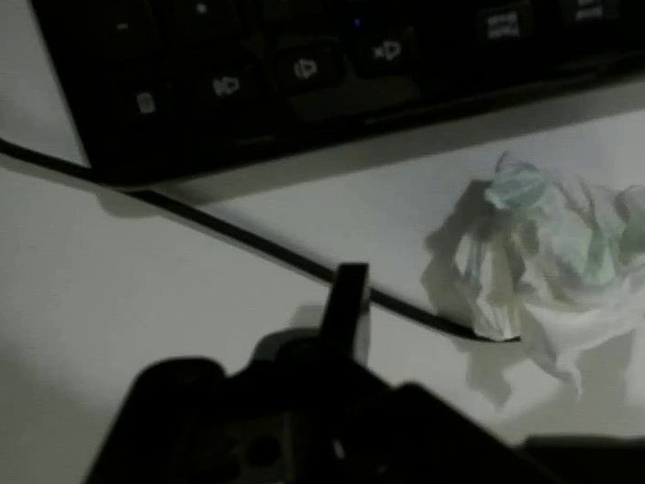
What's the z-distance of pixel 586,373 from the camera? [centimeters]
The distance from the camera to pixel 586,373 is 19.9cm.
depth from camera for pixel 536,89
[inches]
From the lens, pixel 536,89 is about 5.8in away.
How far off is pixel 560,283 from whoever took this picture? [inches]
The distance from the camera to pixel 560,283 is 6.1in.
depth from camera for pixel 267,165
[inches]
The estimated depth of pixel 267,165 from the camera is 7.4in.
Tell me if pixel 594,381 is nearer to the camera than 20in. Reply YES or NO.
YES
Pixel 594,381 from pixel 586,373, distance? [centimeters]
Taking depth into account, pixel 594,381 and pixel 586,373 are 0.4cm apart.
